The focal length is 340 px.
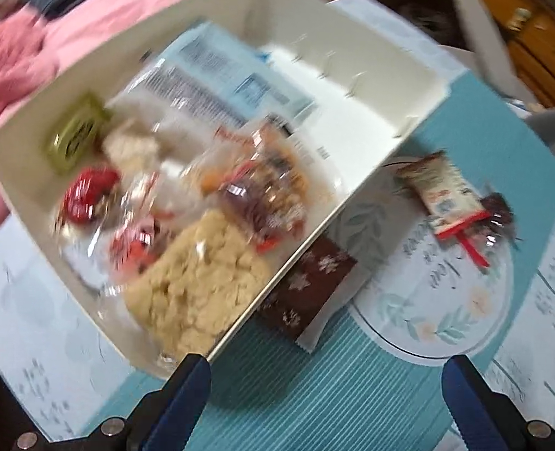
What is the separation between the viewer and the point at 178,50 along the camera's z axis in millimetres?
251

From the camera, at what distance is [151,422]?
0.232ft

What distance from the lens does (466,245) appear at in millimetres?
270

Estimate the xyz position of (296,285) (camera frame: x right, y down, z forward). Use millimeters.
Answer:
(13, 41, 227)

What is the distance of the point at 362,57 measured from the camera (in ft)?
0.879

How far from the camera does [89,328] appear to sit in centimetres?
21.2

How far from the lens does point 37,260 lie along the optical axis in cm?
22.5

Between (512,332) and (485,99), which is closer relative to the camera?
(512,332)

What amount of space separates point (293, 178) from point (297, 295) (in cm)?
7.9

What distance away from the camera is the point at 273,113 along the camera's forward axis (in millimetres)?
276

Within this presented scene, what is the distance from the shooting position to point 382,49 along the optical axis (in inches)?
9.75

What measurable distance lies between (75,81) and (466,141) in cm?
39.0

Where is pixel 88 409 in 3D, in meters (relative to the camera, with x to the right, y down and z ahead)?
(-0.144, 0.125, 0.189)

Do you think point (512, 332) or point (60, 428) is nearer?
point (60, 428)

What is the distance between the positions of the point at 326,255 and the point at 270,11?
0.843ft

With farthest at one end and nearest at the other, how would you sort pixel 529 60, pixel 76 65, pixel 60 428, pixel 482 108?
pixel 529 60, pixel 482 108, pixel 76 65, pixel 60 428

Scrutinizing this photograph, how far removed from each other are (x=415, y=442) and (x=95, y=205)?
11.60 inches
